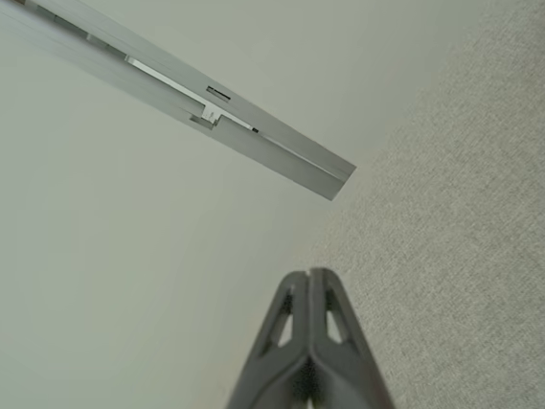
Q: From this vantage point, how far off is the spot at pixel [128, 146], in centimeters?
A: It's 74.6 centimeters away.
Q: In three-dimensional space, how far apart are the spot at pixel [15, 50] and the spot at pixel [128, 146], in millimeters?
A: Straight line: 193 millimeters.
